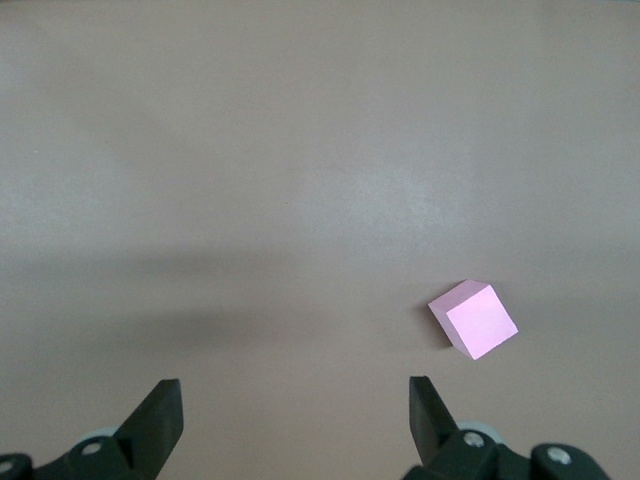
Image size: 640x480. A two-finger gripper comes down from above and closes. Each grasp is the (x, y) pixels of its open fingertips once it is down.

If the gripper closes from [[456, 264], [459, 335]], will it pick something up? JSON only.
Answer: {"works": false, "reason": "finger_hits_object"}

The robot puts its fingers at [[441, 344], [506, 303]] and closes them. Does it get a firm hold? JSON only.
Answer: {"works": true}

